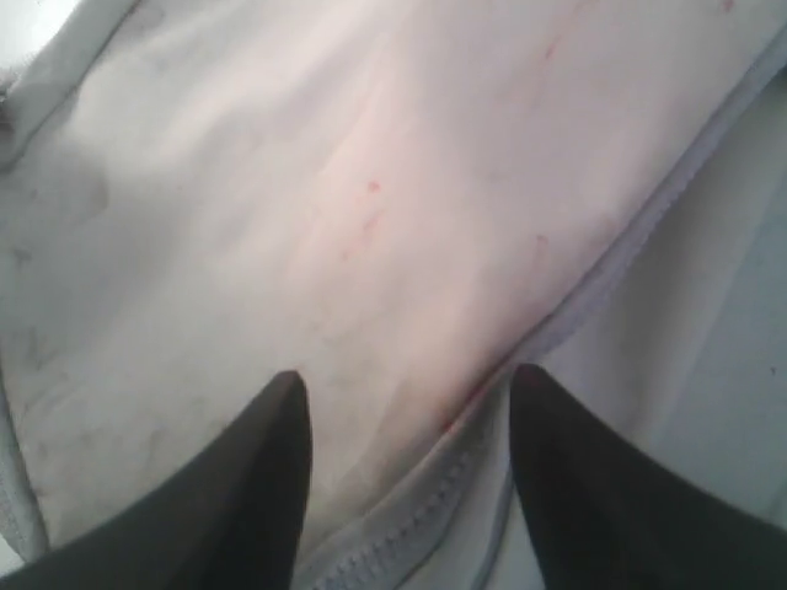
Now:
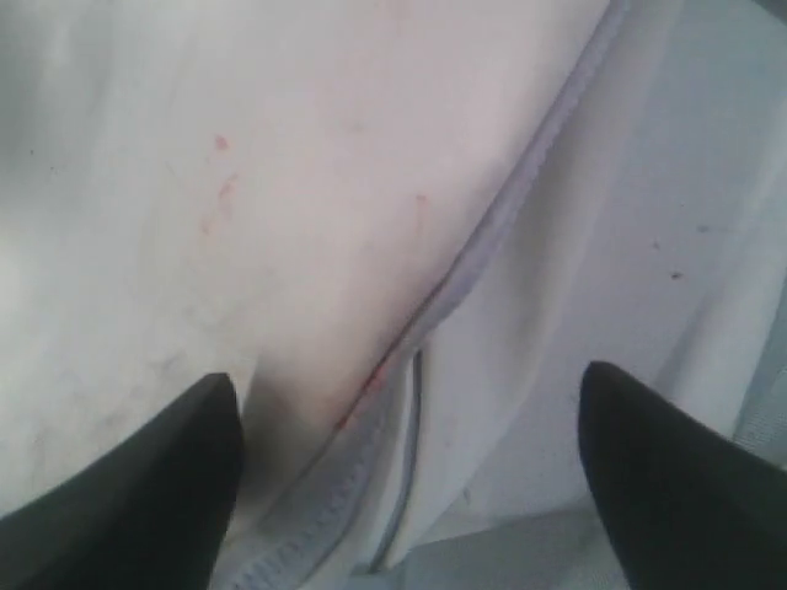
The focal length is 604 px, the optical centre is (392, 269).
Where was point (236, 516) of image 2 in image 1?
[334, 515]
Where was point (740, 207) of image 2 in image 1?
out of view
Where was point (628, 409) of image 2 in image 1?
on the gripper
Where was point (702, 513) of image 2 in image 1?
on the gripper
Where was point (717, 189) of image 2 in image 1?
out of view
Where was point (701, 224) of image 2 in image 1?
out of view
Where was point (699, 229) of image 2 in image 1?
out of view
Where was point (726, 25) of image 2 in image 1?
out of view
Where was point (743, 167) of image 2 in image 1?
out of view
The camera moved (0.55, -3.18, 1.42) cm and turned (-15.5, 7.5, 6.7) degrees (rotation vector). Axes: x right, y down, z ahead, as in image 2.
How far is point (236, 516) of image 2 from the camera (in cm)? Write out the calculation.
In image 1: (334, 515)
Lens distortion: small
Corrected for the turn = (334, 515) rotated by (15.5, -7.5, -6.7) degrees = (278, 351)
Shift in y = 351 - 516 = -165 px
Pixels from centre = 351 - 269 = 82 px
Depth = (focal length * move down - pixels from centre * move ahead) / shift = (604 * (-3.18) - 82 * 1.42) / (-165) = (-1920.72 - 116.44) / (-165) = -2037.16 / (-165) = 12.3 cm
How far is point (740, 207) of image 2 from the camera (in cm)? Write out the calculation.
In image 1: out of view, so can't triangulate
Depth ≈ 17.8 cm
